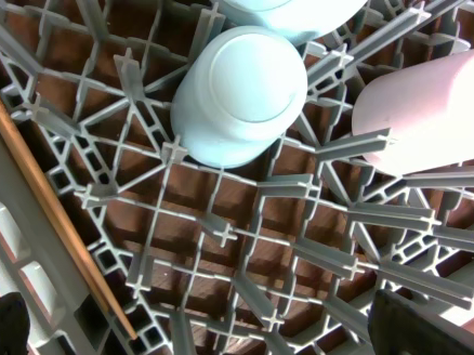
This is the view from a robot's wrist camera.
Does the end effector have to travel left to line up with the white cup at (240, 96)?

no

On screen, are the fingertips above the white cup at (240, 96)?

no

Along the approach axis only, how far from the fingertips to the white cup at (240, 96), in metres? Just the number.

0.102

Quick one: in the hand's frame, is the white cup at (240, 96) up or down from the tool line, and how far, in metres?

up: 0.043

